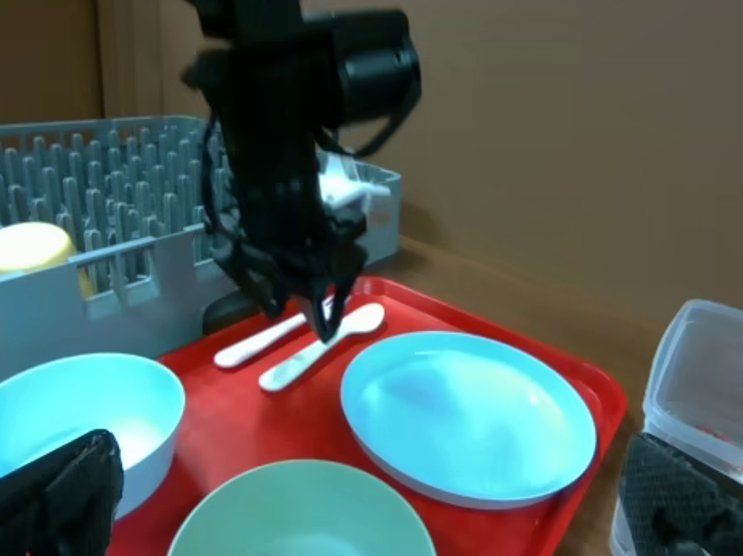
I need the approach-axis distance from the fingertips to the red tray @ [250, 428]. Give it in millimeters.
211 mm
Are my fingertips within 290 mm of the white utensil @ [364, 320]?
no
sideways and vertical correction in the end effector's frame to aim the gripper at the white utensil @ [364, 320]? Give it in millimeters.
9 mm left, then 182 mm down
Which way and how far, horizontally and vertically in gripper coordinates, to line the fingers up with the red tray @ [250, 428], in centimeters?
8.6 cm left, then 18.4 cm down
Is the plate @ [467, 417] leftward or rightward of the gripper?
right
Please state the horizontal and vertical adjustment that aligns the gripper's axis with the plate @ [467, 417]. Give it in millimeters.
70 mm right, then 195 mm down
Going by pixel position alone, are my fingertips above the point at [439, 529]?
yes
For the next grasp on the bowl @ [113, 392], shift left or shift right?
left
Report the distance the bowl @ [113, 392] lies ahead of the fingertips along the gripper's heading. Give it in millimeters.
205 mm
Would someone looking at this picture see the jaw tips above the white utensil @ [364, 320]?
no
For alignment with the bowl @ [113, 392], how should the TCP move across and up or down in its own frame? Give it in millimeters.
173 mm left, then 149 mm down
